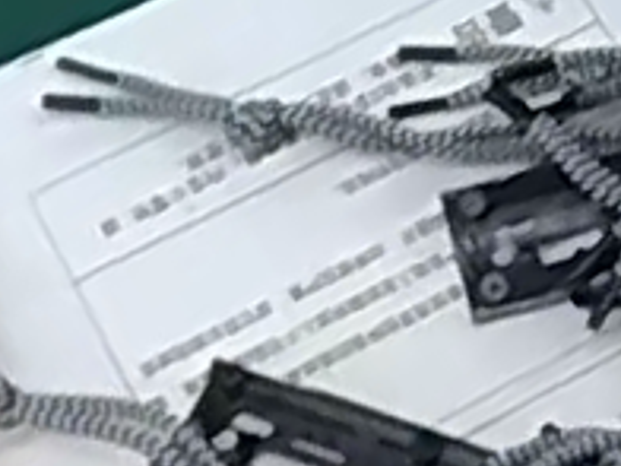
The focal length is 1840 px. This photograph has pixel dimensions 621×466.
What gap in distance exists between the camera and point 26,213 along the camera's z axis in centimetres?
41.0

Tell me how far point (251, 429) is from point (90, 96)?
86 millimetres

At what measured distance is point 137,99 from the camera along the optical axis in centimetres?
41.7

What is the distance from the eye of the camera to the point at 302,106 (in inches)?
16.26

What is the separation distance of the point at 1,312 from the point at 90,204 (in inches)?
1.19

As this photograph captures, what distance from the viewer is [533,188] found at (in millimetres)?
397

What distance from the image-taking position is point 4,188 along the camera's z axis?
16.22 inches

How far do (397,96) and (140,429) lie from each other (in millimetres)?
97

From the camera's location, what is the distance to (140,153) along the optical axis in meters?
0.415

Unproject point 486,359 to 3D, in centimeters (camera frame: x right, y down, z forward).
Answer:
(3.7, 2.6, 38.4)

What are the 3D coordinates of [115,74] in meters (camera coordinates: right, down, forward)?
(-0.043, -0.035, 0.419)

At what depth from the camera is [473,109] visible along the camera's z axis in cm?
40.6

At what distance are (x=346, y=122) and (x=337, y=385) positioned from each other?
0.061 metres

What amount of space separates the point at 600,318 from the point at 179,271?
9.3 centimetres

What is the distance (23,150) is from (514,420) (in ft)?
0.407

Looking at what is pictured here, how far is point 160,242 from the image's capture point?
0.409 m

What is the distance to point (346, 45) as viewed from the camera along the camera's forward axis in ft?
1.382

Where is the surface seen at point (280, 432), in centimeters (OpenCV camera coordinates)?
(-0.6, 4.1, 38.2)
